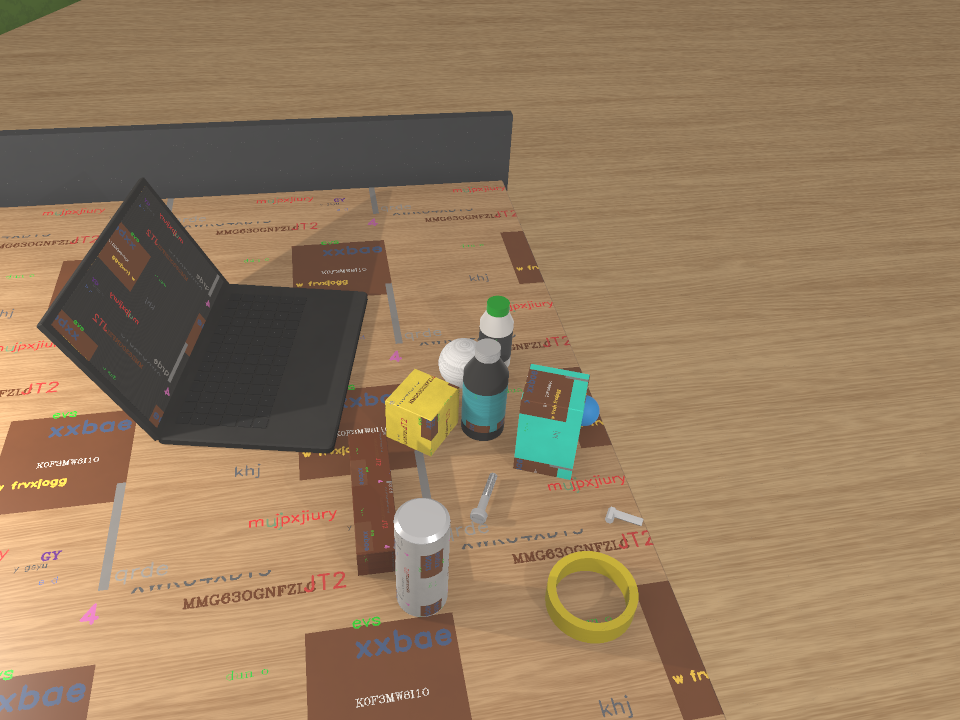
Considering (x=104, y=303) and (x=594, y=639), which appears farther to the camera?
(x=104, y=303)

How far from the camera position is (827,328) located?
2292mm

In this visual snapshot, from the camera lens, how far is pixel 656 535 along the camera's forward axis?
5.673ft

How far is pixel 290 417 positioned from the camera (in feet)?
3.306

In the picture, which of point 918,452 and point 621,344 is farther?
point 621,344

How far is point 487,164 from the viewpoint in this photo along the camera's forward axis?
146.9 cm

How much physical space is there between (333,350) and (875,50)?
12.673 ft

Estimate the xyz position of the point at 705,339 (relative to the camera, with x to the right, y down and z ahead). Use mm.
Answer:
(623, -57, 2229)

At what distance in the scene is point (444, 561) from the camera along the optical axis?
776 millimetres

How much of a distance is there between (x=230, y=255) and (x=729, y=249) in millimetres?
1767

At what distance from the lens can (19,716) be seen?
0.732 m

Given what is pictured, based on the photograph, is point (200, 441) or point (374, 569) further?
point (200, 441)

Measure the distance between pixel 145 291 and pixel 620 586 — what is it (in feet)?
2.241

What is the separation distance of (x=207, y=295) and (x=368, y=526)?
18.78 inches

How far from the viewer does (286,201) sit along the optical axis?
1.407 metres

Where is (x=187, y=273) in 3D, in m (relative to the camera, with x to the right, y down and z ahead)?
(-0.406, -0.120, 1.118)

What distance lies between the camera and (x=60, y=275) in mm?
1220
